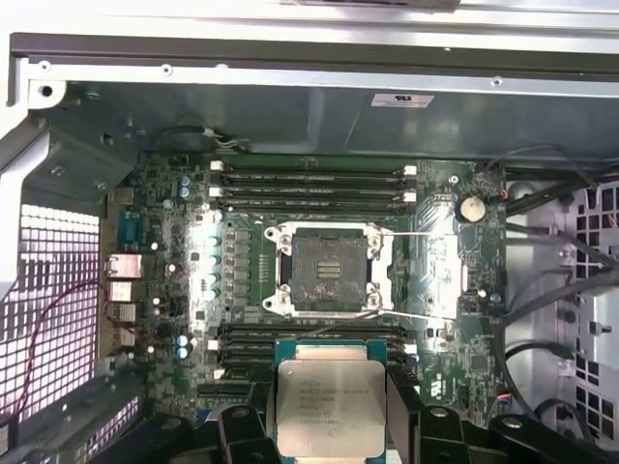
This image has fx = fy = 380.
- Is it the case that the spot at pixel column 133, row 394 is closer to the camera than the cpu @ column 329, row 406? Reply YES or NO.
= NO
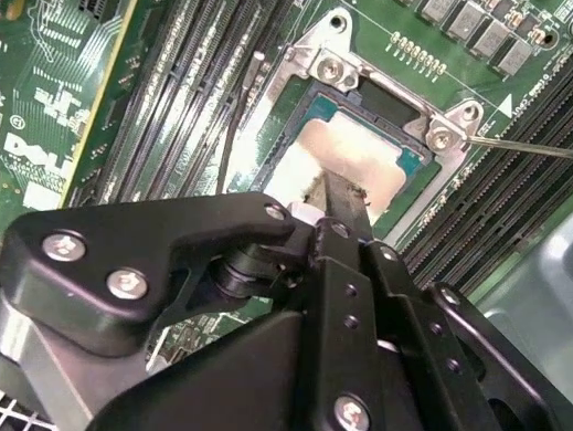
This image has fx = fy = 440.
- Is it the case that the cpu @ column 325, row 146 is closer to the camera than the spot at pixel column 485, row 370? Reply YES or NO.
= NO
